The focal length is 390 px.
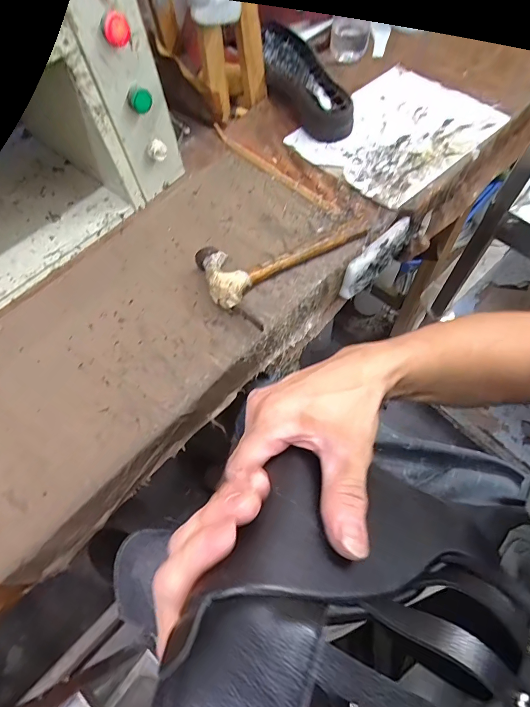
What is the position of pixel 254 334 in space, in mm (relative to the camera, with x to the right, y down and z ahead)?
(-13, -24, 490)

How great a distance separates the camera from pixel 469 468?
500mm

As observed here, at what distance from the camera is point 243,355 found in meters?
0.488

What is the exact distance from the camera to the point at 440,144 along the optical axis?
0.607m

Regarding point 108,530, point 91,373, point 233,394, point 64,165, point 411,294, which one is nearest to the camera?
point 91,373

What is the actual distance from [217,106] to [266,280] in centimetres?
35.4

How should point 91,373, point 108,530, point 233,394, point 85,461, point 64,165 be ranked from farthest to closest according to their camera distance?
point 108,530 > point 64,165 > point 233,394 > point 91,373 > point 85,461

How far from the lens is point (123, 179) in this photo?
559 mm

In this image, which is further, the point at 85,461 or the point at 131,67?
the point at 131,67

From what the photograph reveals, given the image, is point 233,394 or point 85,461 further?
point 233,394

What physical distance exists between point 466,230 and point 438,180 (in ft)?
2.726

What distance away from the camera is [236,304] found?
1.594 feet

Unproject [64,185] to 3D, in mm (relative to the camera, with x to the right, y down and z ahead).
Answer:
(-323, -270, 631)

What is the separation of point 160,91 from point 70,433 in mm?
458

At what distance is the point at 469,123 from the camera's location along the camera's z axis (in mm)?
610

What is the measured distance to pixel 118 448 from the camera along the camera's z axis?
17.32 inches

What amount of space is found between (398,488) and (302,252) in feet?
1.119

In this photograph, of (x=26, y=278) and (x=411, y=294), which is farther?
(x=411, y=294)

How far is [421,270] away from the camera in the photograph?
3.018 ft

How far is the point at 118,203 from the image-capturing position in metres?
0.602

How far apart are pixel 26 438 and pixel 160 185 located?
1.344 feet

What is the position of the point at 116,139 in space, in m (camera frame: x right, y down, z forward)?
(-0.195, -0.281, 0.516)

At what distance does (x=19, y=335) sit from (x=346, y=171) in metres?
0.524
